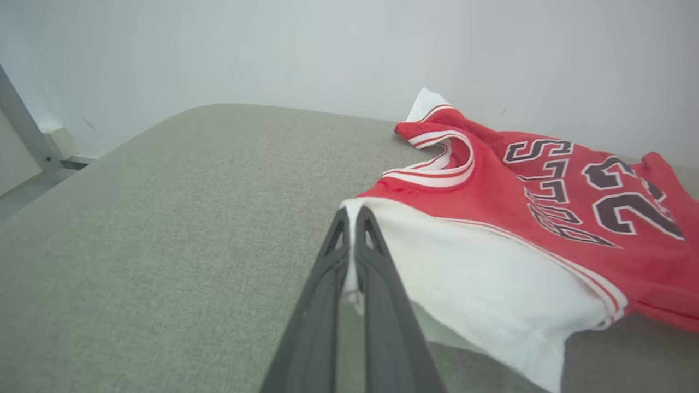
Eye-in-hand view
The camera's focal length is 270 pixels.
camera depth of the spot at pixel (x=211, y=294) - 166 millimetres
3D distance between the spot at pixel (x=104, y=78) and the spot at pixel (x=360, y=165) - 747 millimetres
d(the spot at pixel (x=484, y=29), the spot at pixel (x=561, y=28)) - 140 millimetres
